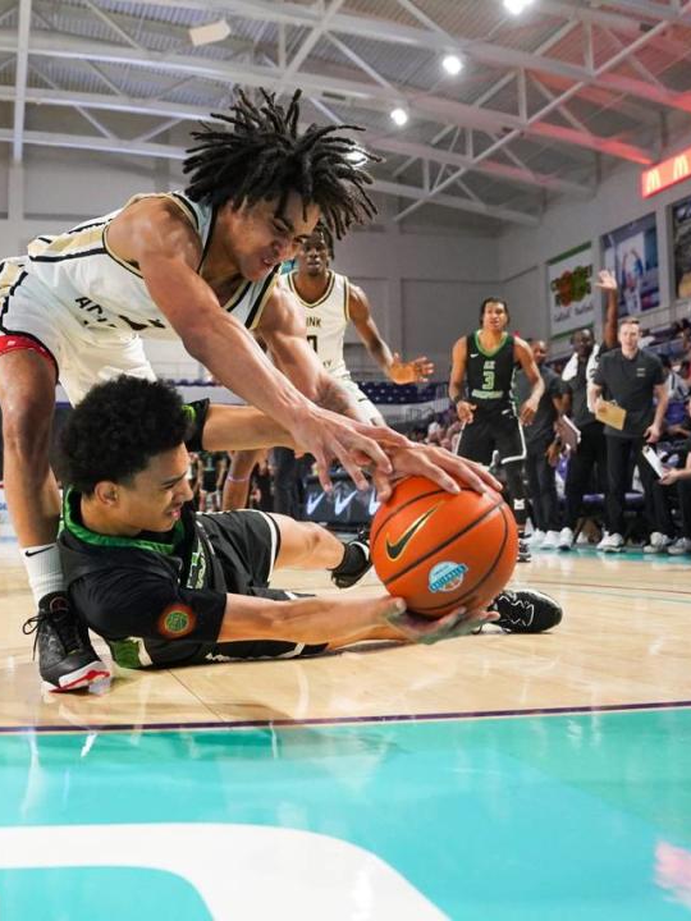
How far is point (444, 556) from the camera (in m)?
2.13
